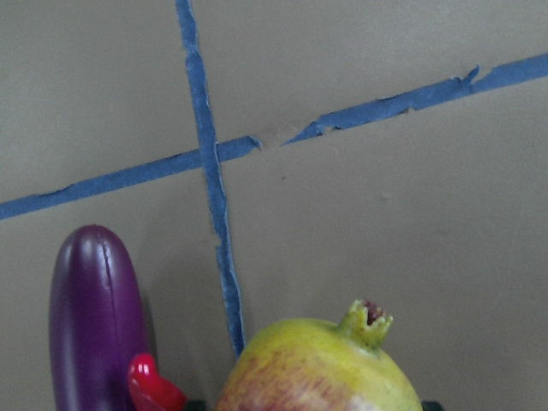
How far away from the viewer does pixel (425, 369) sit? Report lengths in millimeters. About 171 mm.
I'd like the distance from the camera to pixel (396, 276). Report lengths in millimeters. About 179 mm.
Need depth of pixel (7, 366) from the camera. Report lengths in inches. About 8.9 in.
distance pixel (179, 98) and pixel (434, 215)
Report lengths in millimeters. About 146 mm.
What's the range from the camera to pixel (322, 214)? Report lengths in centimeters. About 19.1 cm.
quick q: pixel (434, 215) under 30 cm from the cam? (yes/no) Yes.
